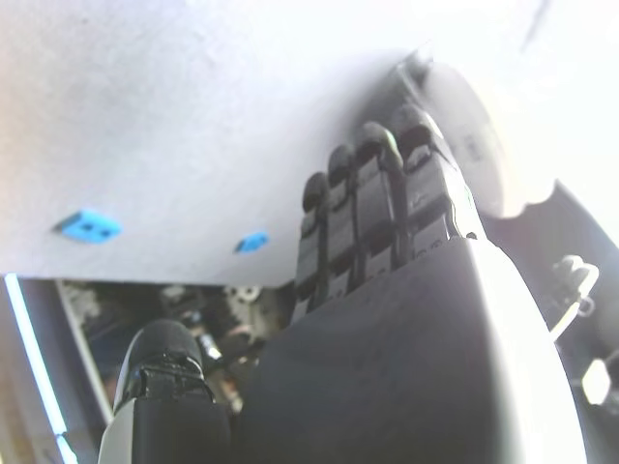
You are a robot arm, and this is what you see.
Let me know whether the surface at (139, 260) is farther from the camera than 24 centimeters. (Y/N)
Answer:
Y.
Measured from the camera, is the surface at (40, 322) farther than the surface at (234, 47)? (Y/N)
Answer:
Y.
How much distance separates the camera from the surface at (189, 170) (centimeters)? A rough figure will do.
Answer:
~29 centimeters.
I need to know which is nearer the camera, the surface at (265, 149) or the surface at (229, 66).
Answer:
The surface at (229, 66).
What's the length of the vector from the surface at (229, 66) to the surface at (189, 170) (centimeters)? A rough figure will do.
Answer:
~11 centimeters.
I need to know if the surface at (194, 239) is closer than 60 centimeters to the camera. (Y/N)
Answer:
Y.
What is the direct line distance between the surface at (40, 322) and the surface at (265, 149) (centimeters)? A rough figure will do.
Answer:
~46 centimeters.
